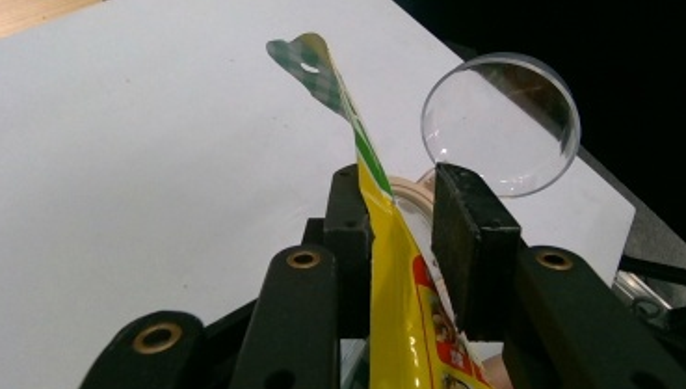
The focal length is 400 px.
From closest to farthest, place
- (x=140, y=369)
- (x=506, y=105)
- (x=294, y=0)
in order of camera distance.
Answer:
1. (x=140, y=369)
2. (x=506, y=105)
3. (x=294, y=0)

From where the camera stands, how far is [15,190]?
0.26 meters

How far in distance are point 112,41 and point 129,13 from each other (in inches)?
1.38

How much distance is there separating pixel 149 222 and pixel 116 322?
6.5 centimetres

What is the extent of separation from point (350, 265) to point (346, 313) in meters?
0.01

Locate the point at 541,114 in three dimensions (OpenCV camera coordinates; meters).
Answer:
(0.099, -0.040, 0.194)

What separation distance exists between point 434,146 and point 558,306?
16.7cm

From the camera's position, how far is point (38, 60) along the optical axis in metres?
0.30

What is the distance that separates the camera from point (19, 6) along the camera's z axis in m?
0.34

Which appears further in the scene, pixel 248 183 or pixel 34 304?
pixel 248 183

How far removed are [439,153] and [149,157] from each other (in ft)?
0.67

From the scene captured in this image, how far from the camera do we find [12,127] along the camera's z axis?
276 millimetres

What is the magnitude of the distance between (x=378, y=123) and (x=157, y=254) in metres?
0.22

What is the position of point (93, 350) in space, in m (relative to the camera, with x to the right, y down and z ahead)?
(-0.141, 0.089, 0.235)

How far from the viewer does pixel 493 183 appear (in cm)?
22.2

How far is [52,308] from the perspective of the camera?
238 mm

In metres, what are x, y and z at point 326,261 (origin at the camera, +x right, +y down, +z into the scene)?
(-0.003, 0.012, 0.074)

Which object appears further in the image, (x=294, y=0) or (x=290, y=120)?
(x=294, y=0)

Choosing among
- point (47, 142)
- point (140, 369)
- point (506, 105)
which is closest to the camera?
point (140, 369)

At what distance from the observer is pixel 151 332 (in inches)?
2.45

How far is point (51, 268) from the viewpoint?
246mm

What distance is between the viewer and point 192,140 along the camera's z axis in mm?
312

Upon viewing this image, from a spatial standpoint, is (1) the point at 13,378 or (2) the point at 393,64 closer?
(1) the point at 13,378
